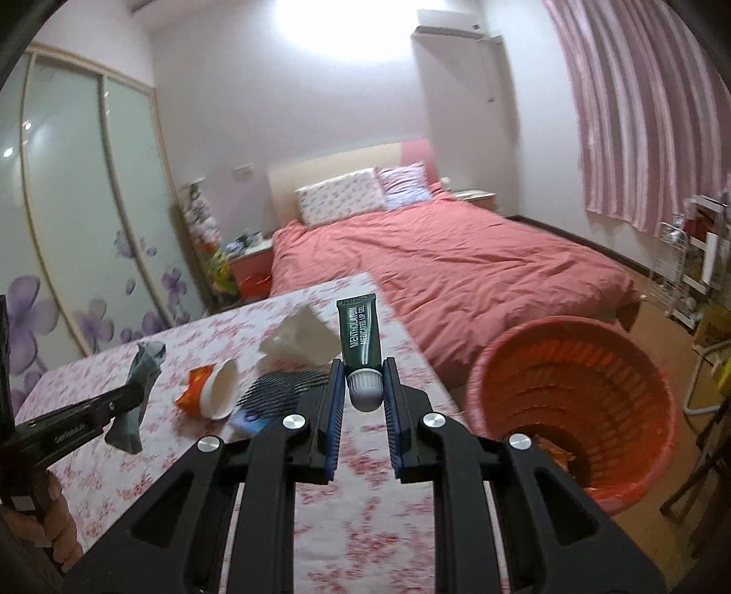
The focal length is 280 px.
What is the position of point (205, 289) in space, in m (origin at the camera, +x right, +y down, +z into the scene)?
(-1.422, -0.076, 2.229)

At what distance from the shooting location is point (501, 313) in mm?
728

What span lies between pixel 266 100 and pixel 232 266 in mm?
1393

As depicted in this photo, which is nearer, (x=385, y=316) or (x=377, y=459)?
(x=377, y=459)

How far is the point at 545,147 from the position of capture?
2.014 meters

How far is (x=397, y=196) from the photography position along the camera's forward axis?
2131 millimetres

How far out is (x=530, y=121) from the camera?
2.036m

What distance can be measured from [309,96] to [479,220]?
1.676 meters

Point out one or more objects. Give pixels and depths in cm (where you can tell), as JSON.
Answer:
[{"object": "cluttered rack", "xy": [695, 260]}, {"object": "blue packet", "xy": [249, 421], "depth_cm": 25.1}, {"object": "crumpled white paper", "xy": [301, 340], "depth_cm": 33.3}, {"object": "orange basket", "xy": [575, 393], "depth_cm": 31.7}, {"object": "dark green gel tube", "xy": [361, 335], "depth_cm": 12.7}]

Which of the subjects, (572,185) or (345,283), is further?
(572,185)

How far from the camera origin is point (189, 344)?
427 millimetres

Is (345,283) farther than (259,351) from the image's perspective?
Yes

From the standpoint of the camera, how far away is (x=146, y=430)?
0.822ft

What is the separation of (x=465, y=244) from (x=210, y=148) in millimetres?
2080

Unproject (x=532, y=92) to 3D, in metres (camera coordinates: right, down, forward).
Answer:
(1.596, -1.981, 1.816)

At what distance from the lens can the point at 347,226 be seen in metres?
1.925

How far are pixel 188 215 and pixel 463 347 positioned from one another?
217.1 centimetres

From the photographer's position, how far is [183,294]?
1.832m
